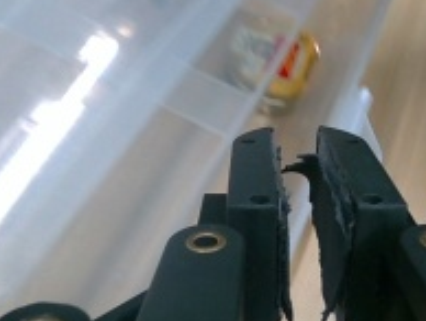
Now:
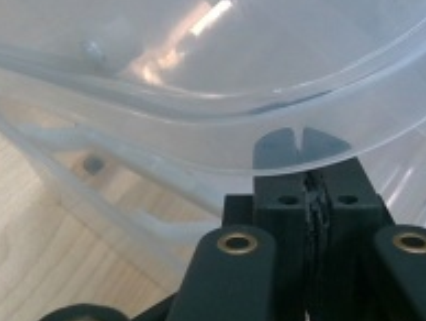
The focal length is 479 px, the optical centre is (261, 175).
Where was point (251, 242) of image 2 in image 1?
on the gripper
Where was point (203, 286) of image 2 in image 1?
on the gripper
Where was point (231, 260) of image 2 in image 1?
on the gripper
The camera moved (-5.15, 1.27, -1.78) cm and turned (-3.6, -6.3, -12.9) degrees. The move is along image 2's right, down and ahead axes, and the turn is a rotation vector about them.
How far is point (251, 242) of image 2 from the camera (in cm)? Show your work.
Same point in image 1: it moves with the camera, so can't triangulate
Depth by eye ~ 8.0 cm
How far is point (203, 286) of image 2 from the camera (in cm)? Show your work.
Same point in image 1: it moves with the camera, so can't triangulate
Depth by eye ~ 6.8 cm
